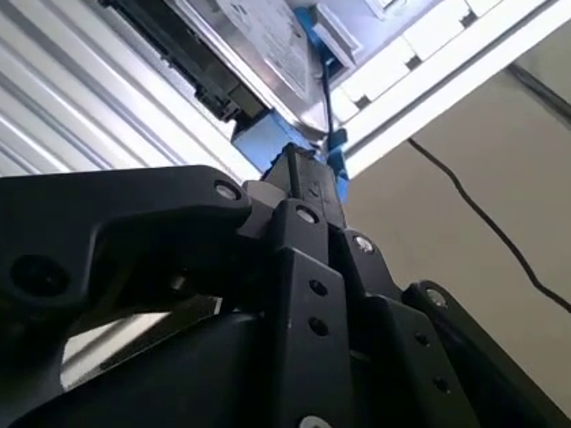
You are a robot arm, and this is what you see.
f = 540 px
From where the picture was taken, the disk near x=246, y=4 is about 217 millimetres away.
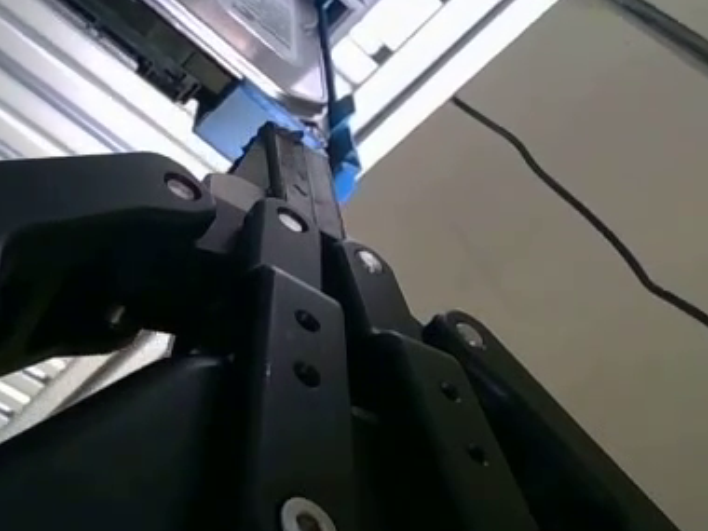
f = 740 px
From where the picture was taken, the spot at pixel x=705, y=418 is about 1885 millimetres away.
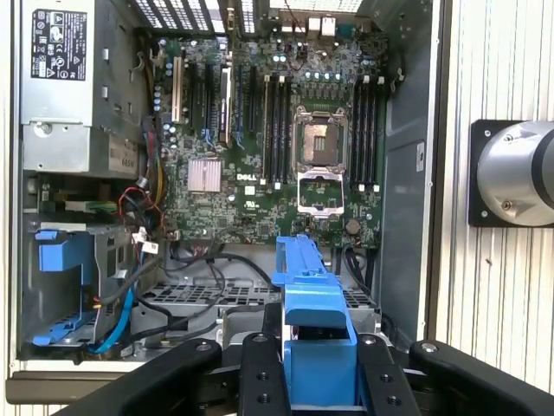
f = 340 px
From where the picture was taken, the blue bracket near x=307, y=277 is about 139 millimetres away.
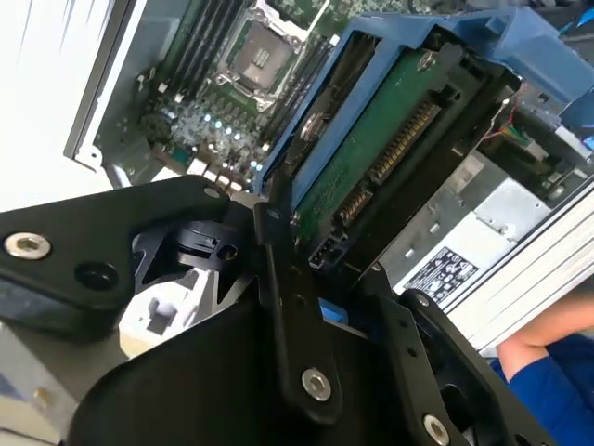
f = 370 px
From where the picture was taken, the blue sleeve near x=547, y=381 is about 768 millimetres away.
